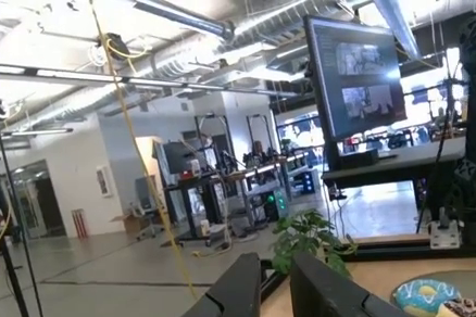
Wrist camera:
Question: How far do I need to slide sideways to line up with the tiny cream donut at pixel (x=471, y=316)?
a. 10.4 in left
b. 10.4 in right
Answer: b. 10.4 in right

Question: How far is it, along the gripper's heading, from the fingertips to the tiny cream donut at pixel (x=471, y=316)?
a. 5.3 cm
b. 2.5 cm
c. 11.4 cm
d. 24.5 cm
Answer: d. 24.5 cm

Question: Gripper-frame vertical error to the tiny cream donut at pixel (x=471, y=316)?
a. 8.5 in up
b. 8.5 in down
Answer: b. 8.5 in down

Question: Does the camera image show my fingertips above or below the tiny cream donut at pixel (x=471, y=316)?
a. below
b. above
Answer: b. above

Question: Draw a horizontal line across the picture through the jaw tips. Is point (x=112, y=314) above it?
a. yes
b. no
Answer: b. no

